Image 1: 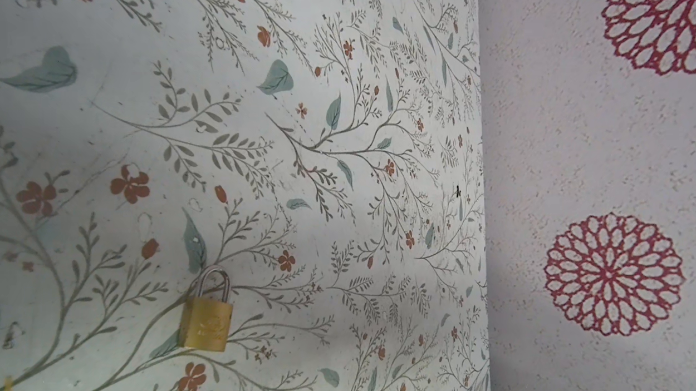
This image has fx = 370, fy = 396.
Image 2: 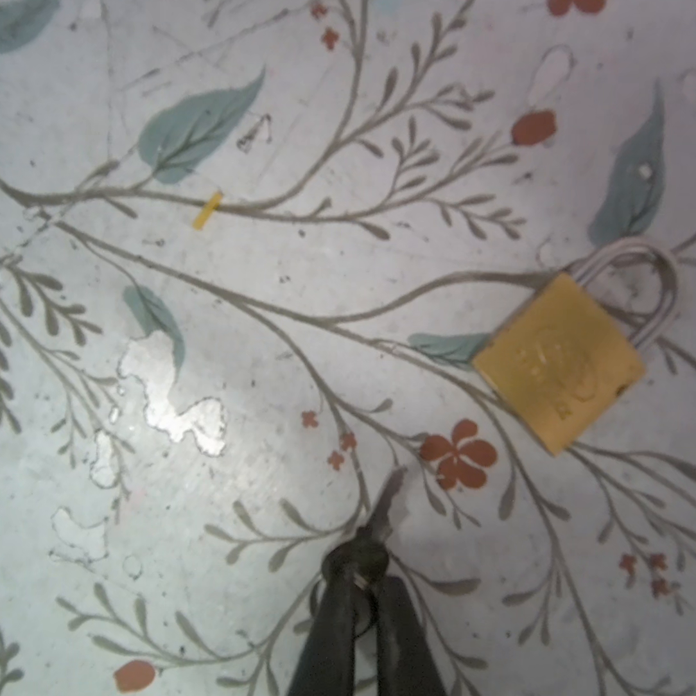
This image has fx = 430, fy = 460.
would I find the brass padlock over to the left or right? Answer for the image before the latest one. left
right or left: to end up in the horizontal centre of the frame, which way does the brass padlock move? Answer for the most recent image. left
